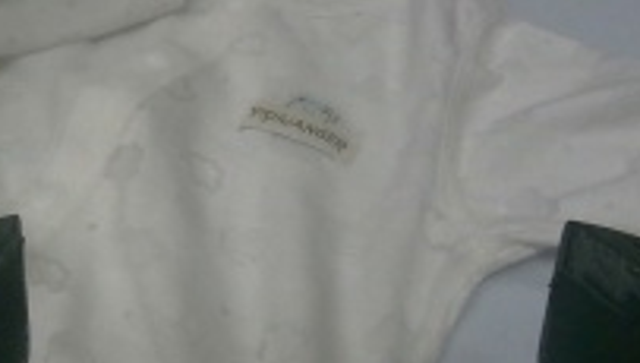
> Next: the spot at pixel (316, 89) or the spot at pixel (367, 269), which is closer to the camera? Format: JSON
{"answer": "spot at pixel (367, 269)"}
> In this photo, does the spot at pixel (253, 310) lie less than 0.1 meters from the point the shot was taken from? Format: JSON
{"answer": false}
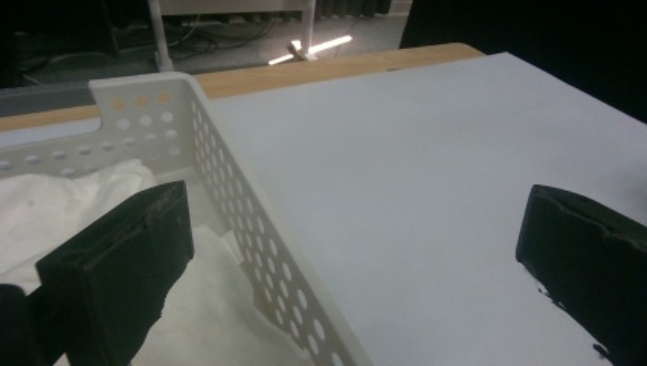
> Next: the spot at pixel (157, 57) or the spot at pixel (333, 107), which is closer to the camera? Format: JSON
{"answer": "spot at pixel (333, 107)"}
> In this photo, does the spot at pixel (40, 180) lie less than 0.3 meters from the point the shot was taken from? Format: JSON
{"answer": true}
